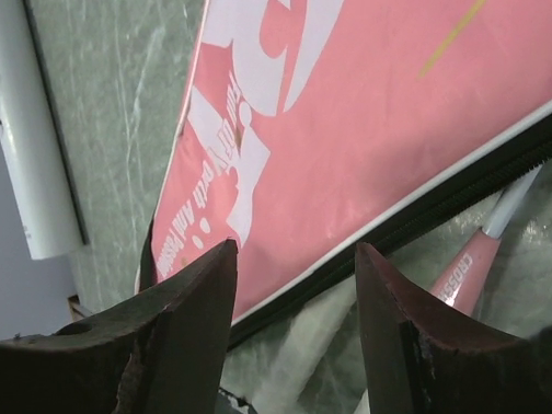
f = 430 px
In camera coordinates, the surface at (103, 320) has a depth of 84 mm.
The surface at (360, 360) lies at roughly 248 mm from the camera.
The surface at (340, 10) appears at a camera distance of 161 mm.
Measured from the camera, the surface at (150, 242) is 388 mm away.
The range from the camera to the surface at (216, 91) is 263 mm.
